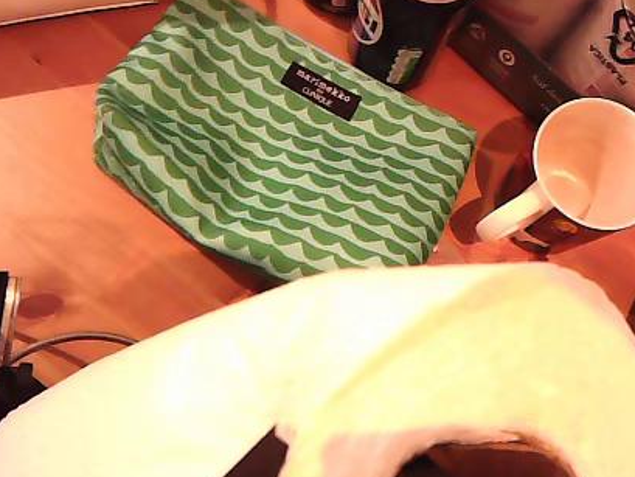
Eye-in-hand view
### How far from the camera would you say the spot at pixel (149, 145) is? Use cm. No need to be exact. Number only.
41

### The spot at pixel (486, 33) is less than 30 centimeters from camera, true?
No

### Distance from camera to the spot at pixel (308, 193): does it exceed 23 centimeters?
Yes

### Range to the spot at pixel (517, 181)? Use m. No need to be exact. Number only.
0.47

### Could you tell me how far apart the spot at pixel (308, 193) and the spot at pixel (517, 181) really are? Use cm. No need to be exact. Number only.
14

